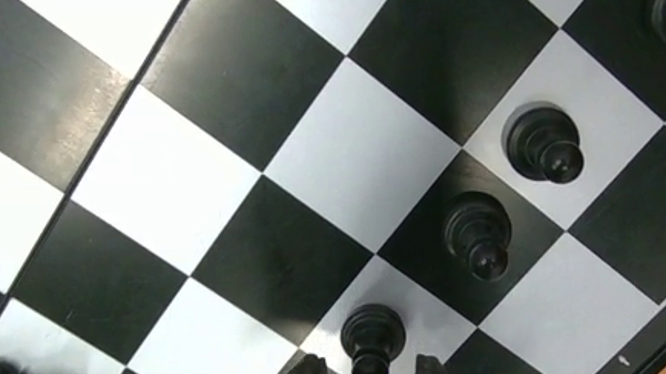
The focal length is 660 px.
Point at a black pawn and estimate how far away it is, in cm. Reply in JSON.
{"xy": [372, 336], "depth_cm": 15.5}
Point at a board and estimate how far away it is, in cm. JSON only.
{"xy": [123, 137], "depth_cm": 14.4}
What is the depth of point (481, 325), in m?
0.163
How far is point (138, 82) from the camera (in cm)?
13.9
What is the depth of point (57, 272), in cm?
15.6
